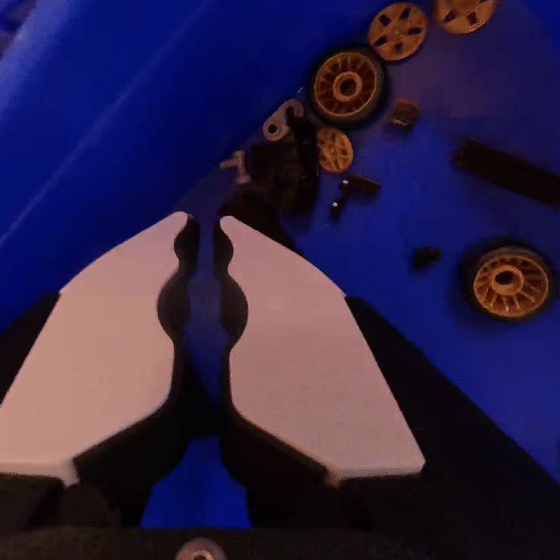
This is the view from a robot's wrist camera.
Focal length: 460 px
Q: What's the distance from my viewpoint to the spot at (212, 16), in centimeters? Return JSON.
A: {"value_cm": 8.6}
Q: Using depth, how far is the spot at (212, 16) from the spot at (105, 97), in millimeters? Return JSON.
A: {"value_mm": 27}
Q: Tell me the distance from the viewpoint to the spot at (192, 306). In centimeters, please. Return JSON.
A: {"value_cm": 18.3}
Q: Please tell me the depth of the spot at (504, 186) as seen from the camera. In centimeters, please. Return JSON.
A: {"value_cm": 14.5}
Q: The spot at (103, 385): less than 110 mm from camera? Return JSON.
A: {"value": true}
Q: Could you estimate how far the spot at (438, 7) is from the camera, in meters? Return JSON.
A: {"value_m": 0.136}
